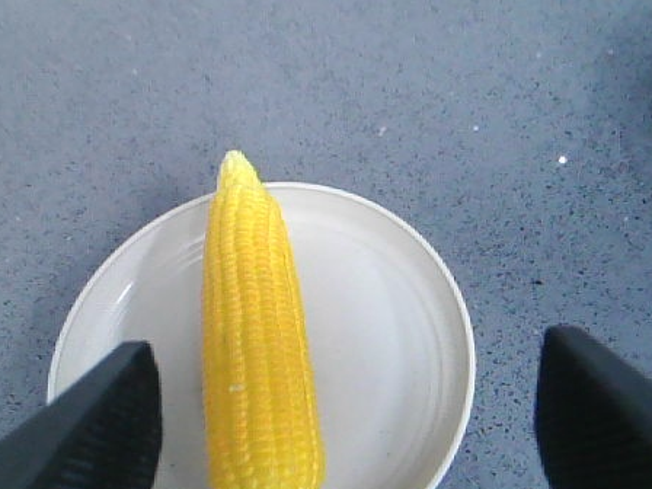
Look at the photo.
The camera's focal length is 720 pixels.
Depth ordering question: pixel (185, 185) in front of the white plate at pixel (386, 350) relative to the camera?
A: No
B: Yes
=> A: No
Depth ordering question: pixel (459, 237) in front of pixel (344, 467) relative to the camera?
A: Yes
B: No
=> B: No
Depth ordering question: pixel (350, 80) in front of pixel (255, 283) relative to the camera?
A: No
B: Yes
=> A: No
Range to pixel (437, 64)?
A: 76.1cm
B: 47.7cm
=> B: 47.7cm
Length of the straight line joining the white plate at pixel (386, 350) and pixel (255, 283)?
A: 7.5cm
B: 4.4cm
=> A: 7.5cm
need distance pixel (437, 64) to pixel (185, 185)
A: 9.6cm
B: 69.2cm
C: 18.6cm
D: 35.8cm
=> C: 18.6cm
